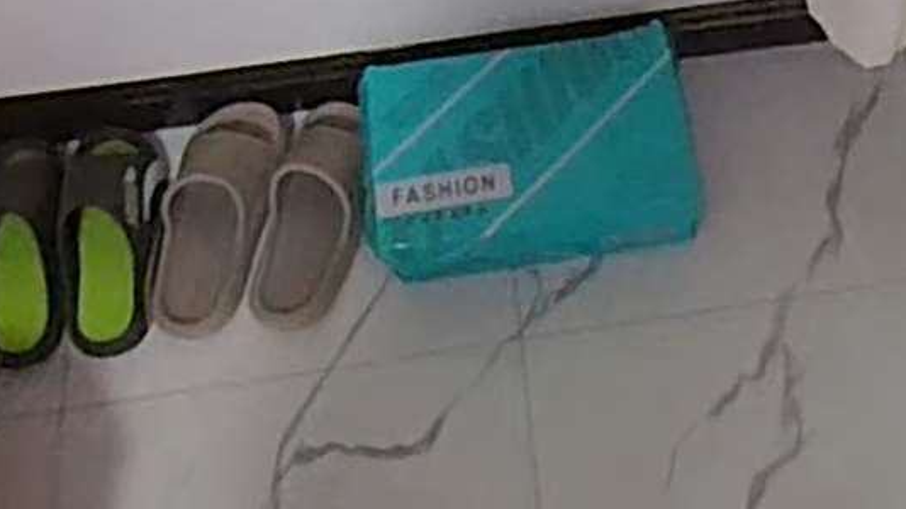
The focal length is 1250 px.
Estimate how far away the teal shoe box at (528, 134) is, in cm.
139.7
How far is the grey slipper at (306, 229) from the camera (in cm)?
141.6
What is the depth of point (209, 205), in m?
1.385
